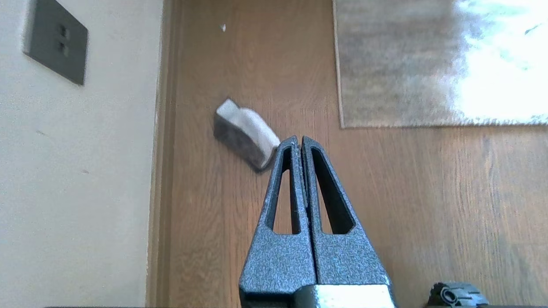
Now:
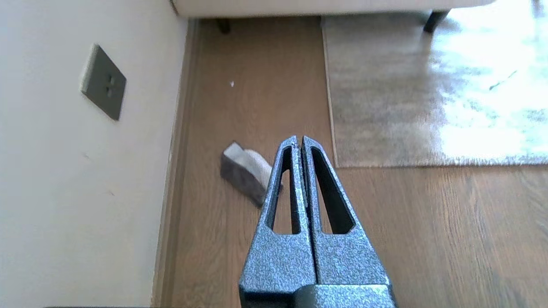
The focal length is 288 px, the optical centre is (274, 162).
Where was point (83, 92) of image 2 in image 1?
[25, 53]
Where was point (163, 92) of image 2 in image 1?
[140, 42]
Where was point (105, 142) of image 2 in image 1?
[69, 113]
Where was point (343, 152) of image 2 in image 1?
[350, 110]
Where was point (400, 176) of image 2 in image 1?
[412, 137]
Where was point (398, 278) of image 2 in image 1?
[401, 244]
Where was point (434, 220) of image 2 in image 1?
[444, 185]
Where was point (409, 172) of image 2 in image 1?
[422, 132]
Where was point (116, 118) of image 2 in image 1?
[80, 82]
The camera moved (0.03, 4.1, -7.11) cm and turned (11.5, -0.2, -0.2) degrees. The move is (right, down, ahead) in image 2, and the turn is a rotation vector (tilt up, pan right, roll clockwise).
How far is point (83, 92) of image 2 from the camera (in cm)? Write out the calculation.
Same point in image 1: (25, 53)
Lens distortion: small
Without the rotation = (25, 53) rotated by (-11.5, 0.2, 0.2) degrees = (40, 115)
Shift in x = 40 - 83 = -43 px
Pixels from centre = 40 - 274 = -234 px
Depth = (focal length * move right - pixels from centre * move ahead) / shift = (288 * 0.03 - (-234) * (-7.11)) / (-43) = (8.64 - 1663.74) / (-43) = -1655.1 / (-43) = 38.5 cm
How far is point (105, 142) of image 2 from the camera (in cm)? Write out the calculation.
Same point in image 1: (69, 113)
Lens distortion: small
Without the rotation = (69, 113) rotated by (-11.5, 0.2, 0.2) degrees = (73, 171)
Shift in x = 73 - 105 = -32 px
Pixels from centre = 73 - 274 = -201 px
Depth = (focal length * move right - pixels from centre * move ahead) / shift = (288 * 0.03 - (-201) * (-7.11)) / (-32) = (8.64 - 1429.11) / (-32) = -1420.47 / (-32) = 44.4 cm
